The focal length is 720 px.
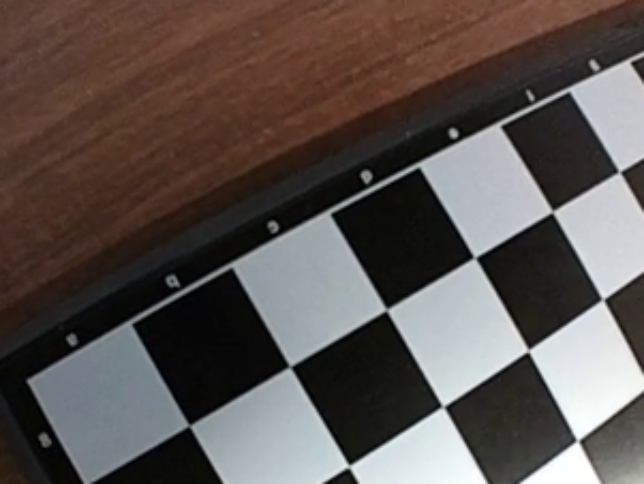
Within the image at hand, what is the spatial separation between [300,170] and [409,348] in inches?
2.57

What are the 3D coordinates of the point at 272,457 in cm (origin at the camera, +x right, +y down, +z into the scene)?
(-1.3, 5.7, 18.6)

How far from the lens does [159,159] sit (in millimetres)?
217

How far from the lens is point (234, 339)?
0.192 meters

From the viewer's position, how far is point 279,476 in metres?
0.185

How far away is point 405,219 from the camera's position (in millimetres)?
208

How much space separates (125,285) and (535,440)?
4.91 inches

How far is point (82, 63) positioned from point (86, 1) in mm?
24

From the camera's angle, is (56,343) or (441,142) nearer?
(56,343)

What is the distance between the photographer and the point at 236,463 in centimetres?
18.4

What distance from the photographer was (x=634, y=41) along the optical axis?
24.1cm

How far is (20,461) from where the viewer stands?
0.175 metres

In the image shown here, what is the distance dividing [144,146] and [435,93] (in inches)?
3.82

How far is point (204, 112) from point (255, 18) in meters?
0.039

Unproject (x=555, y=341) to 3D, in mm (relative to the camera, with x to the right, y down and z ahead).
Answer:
(70, 29, 207)

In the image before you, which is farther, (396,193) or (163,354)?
(396,193)

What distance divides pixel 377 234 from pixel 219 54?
0.081 meters

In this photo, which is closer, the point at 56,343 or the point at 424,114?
the point at 56,343

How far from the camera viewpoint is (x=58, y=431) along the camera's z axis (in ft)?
0.584

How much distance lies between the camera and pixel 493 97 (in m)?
0.224

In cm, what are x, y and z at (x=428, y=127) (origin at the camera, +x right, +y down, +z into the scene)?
(3.2, -3.5, 21.7)
